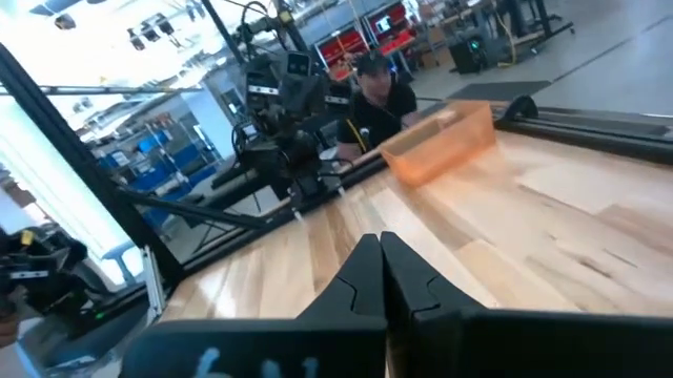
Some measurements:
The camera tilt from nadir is 72°.
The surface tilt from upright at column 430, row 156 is 4°.
